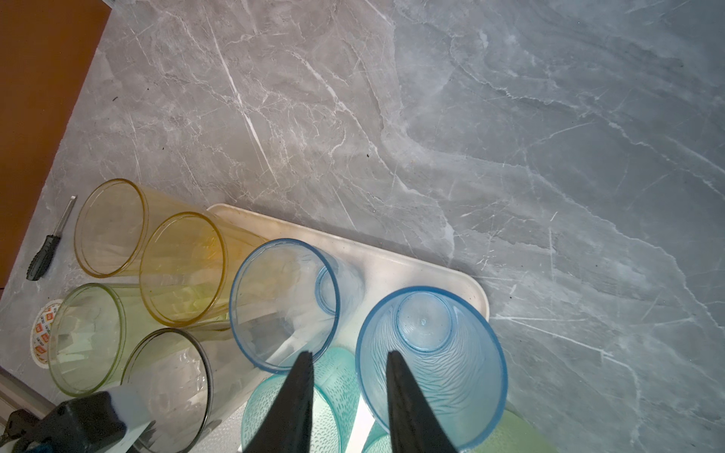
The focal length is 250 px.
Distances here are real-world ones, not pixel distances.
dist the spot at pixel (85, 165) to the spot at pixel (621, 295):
31.4 inches
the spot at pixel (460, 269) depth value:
11.1 inches
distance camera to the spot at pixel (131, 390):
6.6 inches
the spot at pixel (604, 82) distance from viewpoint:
10.9 inches
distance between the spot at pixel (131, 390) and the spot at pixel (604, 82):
19.7 inches
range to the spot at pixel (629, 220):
9.9 inches
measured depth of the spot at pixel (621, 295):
9.5 inches
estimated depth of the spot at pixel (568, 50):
11.5 inches
